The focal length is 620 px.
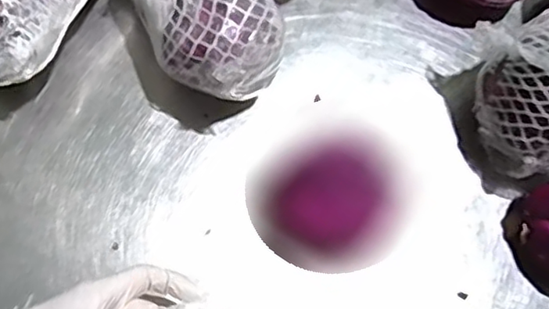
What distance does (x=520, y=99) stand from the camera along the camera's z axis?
52.6 centimetres

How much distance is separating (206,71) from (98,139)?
0.13m

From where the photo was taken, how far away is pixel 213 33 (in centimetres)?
47.8

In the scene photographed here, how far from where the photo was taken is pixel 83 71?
56.8cm

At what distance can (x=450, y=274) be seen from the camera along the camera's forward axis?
1.866 ft

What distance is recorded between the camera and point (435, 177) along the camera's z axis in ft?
1.94

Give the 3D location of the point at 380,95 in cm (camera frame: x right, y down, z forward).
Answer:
(9.6, -5.5, 60.0)

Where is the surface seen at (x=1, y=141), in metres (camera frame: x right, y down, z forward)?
(-0.249, -0.011, 0.536)

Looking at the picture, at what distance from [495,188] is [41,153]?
411 millimetres

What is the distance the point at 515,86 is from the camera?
1.724 ft

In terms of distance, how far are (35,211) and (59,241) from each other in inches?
1.32

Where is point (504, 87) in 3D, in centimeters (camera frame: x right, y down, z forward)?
(18.3, -5.3, 53.5)

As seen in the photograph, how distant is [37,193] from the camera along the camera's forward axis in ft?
1.73

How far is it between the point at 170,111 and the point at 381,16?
0.739 feet

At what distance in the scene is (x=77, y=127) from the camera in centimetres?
55.2

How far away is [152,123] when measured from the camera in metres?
0.56
